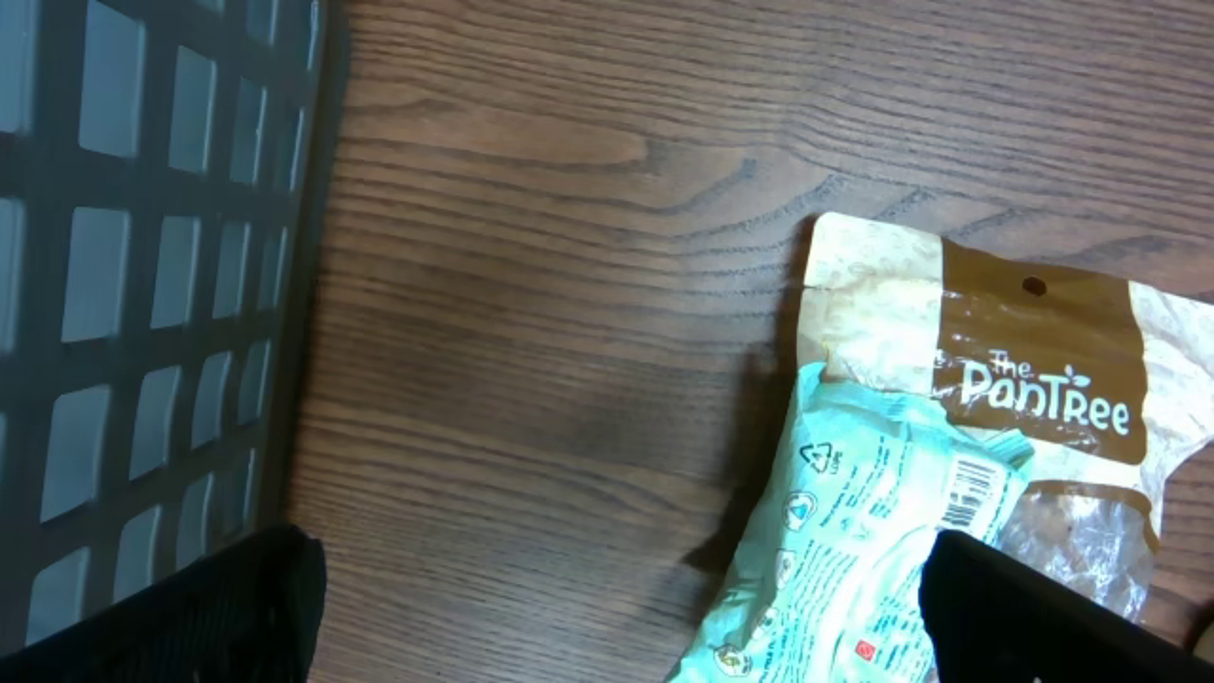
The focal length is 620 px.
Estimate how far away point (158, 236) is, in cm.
13.4
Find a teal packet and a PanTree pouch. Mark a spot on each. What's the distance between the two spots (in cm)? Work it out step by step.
Teal packet: pixel (882, 477), depth ≈ 18.0 cm
PanTree pouch: pixel (1055, 351), depth ≈ 19.6 cm
Offset in the image plane ≈ 7.3 cm
Depth offset = 19.6 - 18.0 = 1.6 cm
Straight-line distance = sqrt(offset in the image plane^2 + depth offset^2) = sqrt(7.3^2 + 1.6^2) = 7.5 cm
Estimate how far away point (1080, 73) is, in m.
0.212
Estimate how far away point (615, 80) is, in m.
0.224
